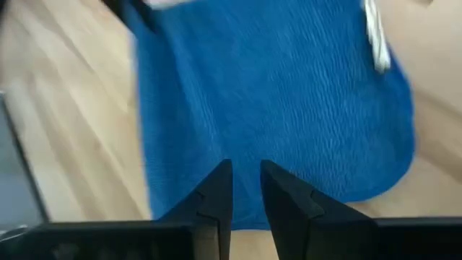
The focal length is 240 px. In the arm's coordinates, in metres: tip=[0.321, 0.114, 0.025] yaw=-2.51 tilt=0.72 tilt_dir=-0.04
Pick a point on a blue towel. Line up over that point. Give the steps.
Blue towel: at (263, 89)
Spot straight below the gripper: (281, 164)
Offset right in the image ≈ -0.011 m
Offset up in the image ≈ 0.046 m
Image right, in the arm's axes = (cos(yaw), sin(yaw)) = (cos(-2.51), sin(-2.51)) = (-0.807, -0.590)
Image up, in the arm's axes = (-sin(yaw), cos(yaw)) = (0.590, -0.807)
Move = offset right × image right + offset up × image up = -0.011 × (-0.807, -0.590) + 0.046 × (0.590, -0.807) = (0.036, -0.031) m
Goal = tip + move = (0.321, 0.114) + (0.036, -0.031) = (0.357, 0.083) m
Distance to move = √(0.036² + (-0.031)²) = 0.048 m
Lined up before the move (within 0.02 m)? 0.048 ≥ 0.02, so no
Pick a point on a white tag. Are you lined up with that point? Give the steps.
White tag: at (380, 53)
Spot straight below the gripper: (281, 164)
Offset right in the image ≈ 0.052 m
Offset up in the image ≈ 0.055 m
Image right, in the arm's axes = (cos(yaw), sin(yaw)) = (cos(-2.51), sin(-2.51)) = (-0.807, -0.590)
Image up, in the arm's axes = (-sin(yaw), cos(yaw)) = (0.590, -0.807)
Move = offset right × image right + offset up × image up = 0.052 × (-0.807, -0.590) + 0.055 × (0.590, -0.807) = (-0.010, -0.075) m
Goal = tip + move = (0.321, 0.114) + (-0.010, -0.075) = (0.311, 0.039) m
Distance to move = √((-0.010)² + (-0.075)²) = 0.076 m
Lined up (within 0.02 m)? 0.076 ≥ 0.02, so no
